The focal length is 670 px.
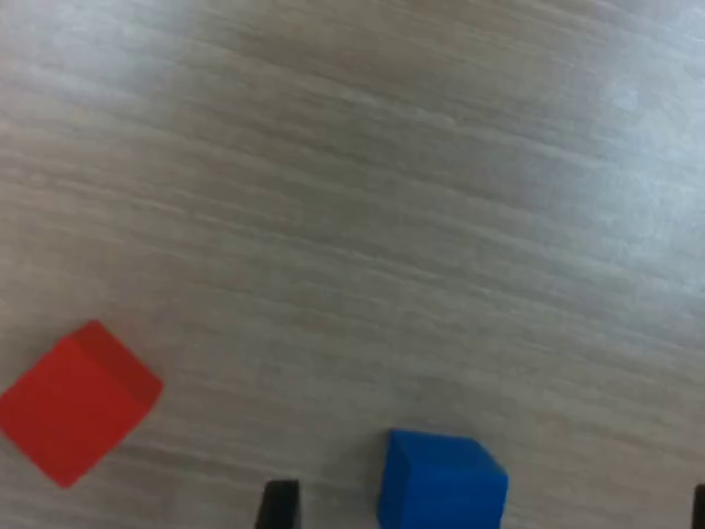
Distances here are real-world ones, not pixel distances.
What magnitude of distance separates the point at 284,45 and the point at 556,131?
77mm

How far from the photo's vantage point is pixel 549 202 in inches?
7.39

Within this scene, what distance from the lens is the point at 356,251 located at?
182mm

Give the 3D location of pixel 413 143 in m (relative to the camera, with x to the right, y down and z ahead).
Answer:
(0.017, -0.033, 0.182)

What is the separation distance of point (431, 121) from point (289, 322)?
6.6cm

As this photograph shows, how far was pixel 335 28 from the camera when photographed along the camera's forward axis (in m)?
0.18

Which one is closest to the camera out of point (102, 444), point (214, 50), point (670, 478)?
point (102, 444)

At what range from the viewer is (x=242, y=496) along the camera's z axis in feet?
0.60

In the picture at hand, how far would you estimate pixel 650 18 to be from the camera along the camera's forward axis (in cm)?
18.7

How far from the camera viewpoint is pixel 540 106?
0.18 m

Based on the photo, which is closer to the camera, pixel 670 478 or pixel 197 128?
pixel 197 128

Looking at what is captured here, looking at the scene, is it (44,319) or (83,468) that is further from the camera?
(44,319)

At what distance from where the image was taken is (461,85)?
7.17 inches

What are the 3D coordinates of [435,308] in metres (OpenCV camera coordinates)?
(0.023, 0.012, 0.186)

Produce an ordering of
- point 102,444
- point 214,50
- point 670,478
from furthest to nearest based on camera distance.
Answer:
point 670,478 → point 214,50 → point 102,444

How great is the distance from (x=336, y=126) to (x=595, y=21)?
0.08 metres

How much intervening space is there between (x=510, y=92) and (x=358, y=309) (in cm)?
7.2

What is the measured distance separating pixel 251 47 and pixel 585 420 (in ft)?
0.45

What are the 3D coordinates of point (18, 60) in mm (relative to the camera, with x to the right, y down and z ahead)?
(-82, -51, 168)

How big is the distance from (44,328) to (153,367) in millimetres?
29

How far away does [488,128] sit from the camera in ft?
0.60

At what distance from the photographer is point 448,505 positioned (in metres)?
0.17

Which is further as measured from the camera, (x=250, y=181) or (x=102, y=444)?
(x=250, y=181)
